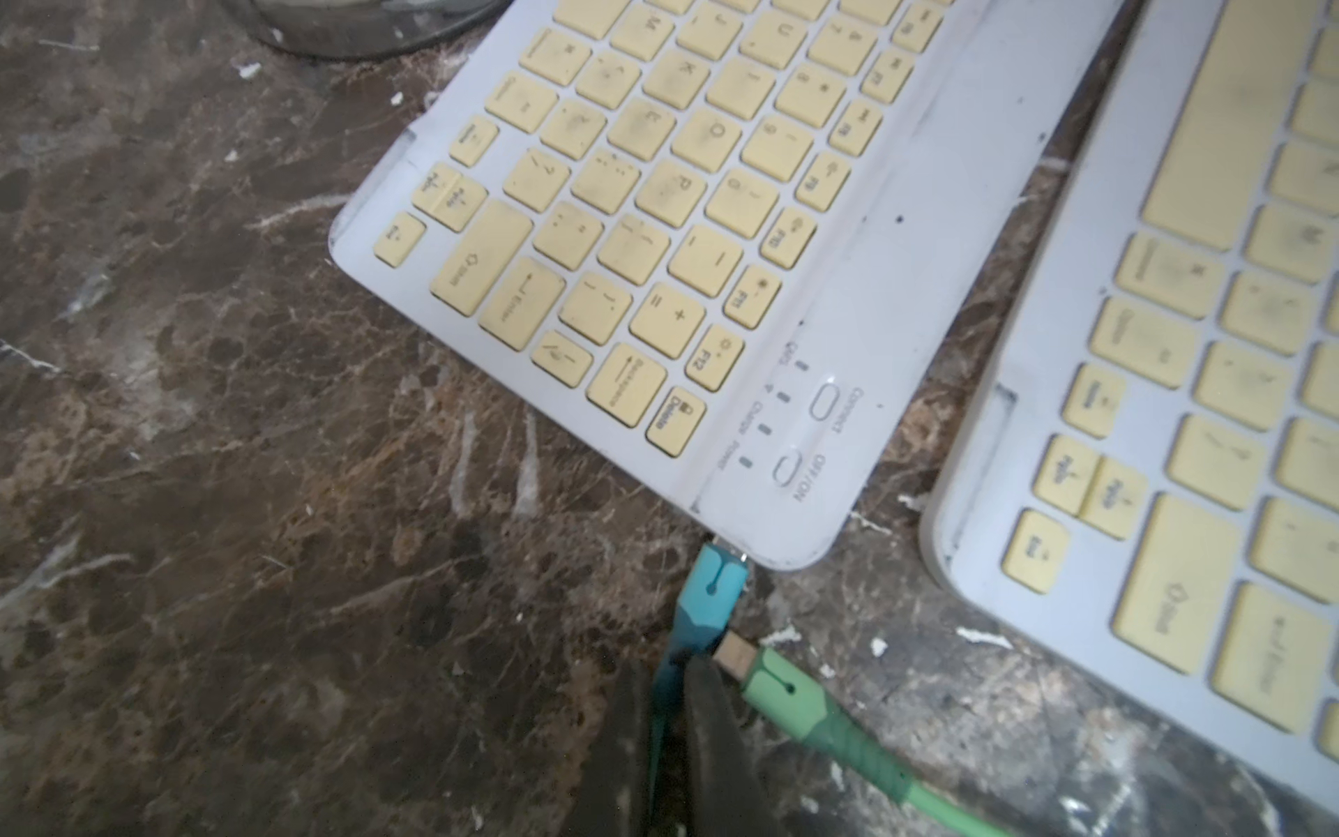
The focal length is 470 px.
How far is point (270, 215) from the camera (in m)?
0.139
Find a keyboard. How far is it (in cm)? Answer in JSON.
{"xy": [685, 213], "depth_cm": 11.8}
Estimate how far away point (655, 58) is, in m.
0.131
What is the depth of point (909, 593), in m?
0.098
